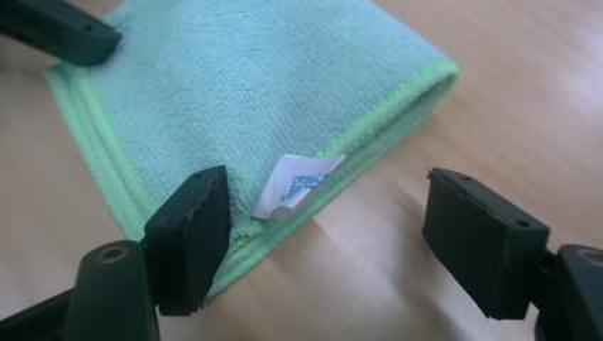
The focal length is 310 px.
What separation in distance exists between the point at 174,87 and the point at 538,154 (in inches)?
6.14

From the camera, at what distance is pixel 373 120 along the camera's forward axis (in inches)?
3.68

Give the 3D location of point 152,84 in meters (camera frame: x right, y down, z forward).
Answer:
(-0.065, -0.037, 0.134)

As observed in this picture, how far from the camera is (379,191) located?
12.4cm

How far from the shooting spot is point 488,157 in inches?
5.28

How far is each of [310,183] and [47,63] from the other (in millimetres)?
155

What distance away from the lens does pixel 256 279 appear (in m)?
0.105

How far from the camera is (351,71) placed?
99mm

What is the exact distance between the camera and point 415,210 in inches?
5.03

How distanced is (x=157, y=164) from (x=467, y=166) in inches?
4.77

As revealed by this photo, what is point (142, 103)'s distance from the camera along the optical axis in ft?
0.431

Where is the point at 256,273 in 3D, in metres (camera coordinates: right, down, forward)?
(-0.015, 0.034, 0.103)

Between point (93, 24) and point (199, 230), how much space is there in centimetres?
11.5

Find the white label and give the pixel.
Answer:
(297, 183)

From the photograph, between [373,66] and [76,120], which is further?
[76,120]

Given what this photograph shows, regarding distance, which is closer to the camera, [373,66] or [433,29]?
[373,66]

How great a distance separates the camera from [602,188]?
12.6 cm

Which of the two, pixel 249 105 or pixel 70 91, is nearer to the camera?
pixel 249 105
